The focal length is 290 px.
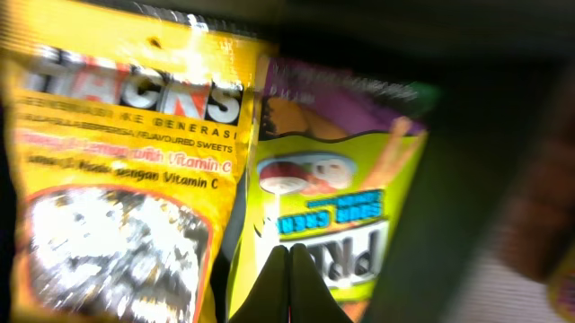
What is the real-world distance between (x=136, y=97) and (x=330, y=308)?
0.109 meters

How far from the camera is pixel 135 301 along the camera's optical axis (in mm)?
140

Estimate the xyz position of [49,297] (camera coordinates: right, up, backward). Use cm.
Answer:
(-11.0, -6.4, -13.5)

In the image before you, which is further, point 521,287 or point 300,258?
point 521,287

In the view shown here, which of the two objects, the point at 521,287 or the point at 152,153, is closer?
the point at 152,153

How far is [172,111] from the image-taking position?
0.123 m

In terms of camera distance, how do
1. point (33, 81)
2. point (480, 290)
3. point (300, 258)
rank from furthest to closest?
1. point (480, 290)
2. point (33, 81)
3. point (300, 258)

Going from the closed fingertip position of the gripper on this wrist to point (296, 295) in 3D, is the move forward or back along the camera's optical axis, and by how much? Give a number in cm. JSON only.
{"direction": "back", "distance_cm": 3.0}

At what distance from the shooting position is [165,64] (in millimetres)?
122

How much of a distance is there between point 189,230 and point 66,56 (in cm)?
8.7

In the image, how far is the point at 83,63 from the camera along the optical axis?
0.385 feet

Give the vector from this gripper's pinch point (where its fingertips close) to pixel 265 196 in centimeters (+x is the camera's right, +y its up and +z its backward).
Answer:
(-0.9, 1.8, -3.9)

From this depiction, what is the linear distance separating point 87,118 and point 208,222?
2.59 inches

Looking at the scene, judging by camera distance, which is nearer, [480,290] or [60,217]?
[60,217]

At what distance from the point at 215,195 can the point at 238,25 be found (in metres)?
0.075

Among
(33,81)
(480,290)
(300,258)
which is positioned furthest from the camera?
(480,290)

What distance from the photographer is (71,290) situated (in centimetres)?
13.6

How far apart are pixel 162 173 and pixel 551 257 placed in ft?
0.834

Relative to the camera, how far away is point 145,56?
120 mm

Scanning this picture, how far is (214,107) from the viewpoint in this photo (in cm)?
12.6

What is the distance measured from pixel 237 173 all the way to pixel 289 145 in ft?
0.087

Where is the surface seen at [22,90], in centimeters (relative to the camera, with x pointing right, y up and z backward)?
(-10.4, 2.8, -11.4)

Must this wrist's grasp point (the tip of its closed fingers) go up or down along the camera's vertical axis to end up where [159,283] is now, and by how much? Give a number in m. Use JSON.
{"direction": "down", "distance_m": 0.023}

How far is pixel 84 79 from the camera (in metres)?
0.117

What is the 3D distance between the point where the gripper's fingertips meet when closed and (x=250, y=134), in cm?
6.0

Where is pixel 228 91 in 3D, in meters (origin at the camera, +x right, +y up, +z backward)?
(-0.024, 0.030, -0.127)

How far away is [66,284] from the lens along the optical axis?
134 mm
